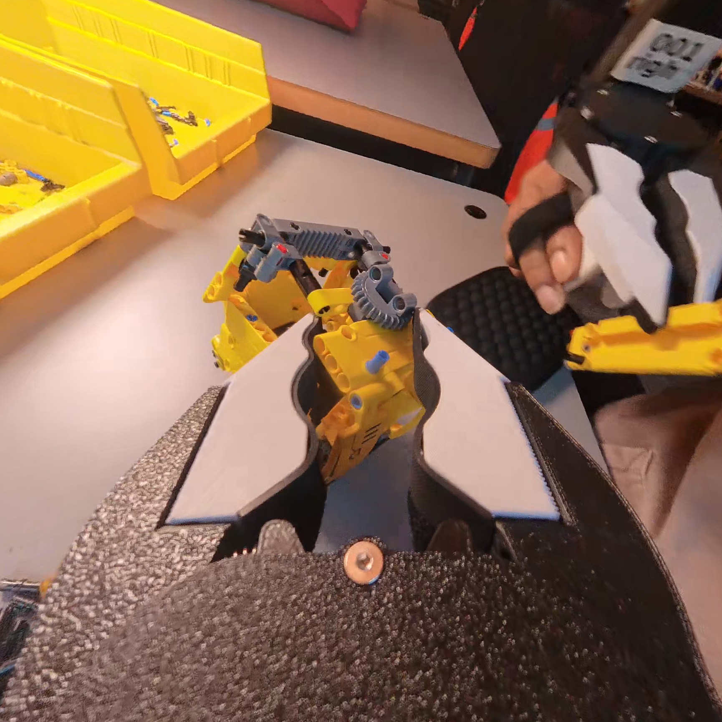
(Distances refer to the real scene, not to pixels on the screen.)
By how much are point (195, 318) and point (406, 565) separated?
26.4 centimetres

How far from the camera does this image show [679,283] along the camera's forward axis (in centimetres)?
13.4

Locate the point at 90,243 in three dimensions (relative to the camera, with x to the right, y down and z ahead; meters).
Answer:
(-0.227, -0.099, 0.289)

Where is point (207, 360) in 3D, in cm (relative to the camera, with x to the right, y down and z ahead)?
(-11.2, -0.1, 25.0)

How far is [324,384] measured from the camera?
0.119 m

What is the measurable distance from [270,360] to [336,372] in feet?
0.071

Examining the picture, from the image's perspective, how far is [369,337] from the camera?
0.124 meters

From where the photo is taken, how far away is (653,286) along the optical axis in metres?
0.127

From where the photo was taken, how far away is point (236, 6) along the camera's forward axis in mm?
632

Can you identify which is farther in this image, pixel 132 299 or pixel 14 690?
pixel 132 299

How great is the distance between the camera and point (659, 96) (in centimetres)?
18.3

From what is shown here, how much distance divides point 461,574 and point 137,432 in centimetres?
22.1

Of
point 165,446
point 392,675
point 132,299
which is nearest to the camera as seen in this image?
point 392,675

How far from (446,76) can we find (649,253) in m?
0.793

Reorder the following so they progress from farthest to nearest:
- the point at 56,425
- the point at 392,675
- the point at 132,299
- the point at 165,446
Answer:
the point at 132,299 > the point at 56,425 > the point at 165,446 > the point at 392,675

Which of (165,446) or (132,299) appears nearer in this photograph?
(165,446)

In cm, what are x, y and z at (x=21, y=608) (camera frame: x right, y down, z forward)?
(-14.7, 10.7, 15.6)

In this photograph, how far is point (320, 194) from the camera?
416mm

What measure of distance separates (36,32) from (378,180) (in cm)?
44.2

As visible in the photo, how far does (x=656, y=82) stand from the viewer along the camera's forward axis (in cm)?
17.8

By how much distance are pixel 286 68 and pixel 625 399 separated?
607 mm

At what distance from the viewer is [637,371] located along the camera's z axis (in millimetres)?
137

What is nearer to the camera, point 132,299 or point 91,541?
point 91,541
